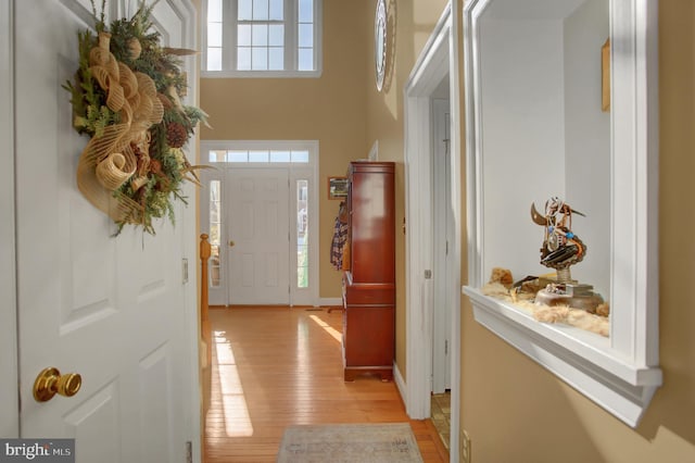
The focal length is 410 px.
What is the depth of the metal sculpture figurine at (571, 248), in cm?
110.8
